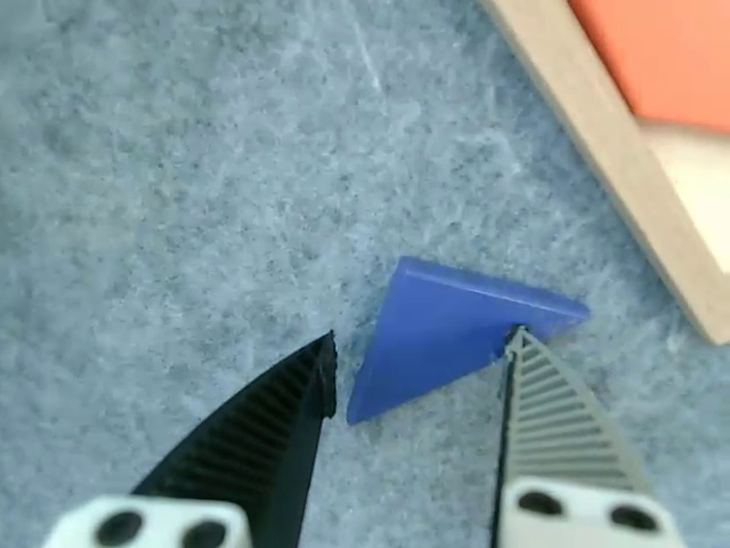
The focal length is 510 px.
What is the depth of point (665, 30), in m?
0.093
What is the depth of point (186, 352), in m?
0.132
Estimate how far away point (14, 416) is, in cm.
14.2
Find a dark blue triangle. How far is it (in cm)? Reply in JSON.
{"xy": [439, 331], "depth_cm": 11.9}
